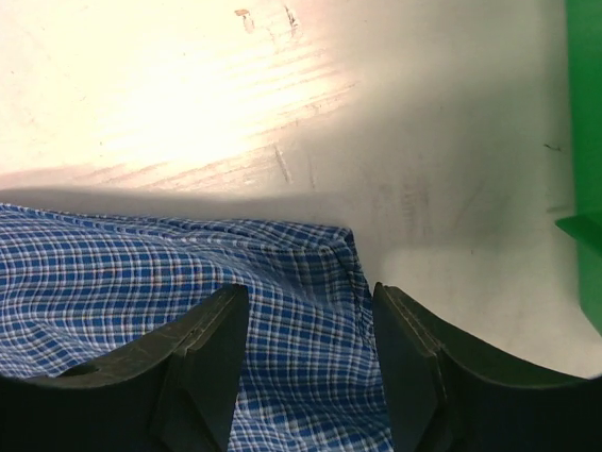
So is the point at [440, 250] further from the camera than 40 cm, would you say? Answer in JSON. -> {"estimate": false}
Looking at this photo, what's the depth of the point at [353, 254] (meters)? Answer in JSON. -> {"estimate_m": 0.161}
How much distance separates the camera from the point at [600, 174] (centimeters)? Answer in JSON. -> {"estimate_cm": 12.7}
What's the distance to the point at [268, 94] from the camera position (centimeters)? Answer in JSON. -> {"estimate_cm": 15.2}
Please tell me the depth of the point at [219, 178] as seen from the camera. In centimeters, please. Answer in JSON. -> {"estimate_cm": 16.5}
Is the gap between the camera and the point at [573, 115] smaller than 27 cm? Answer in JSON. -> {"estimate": true}
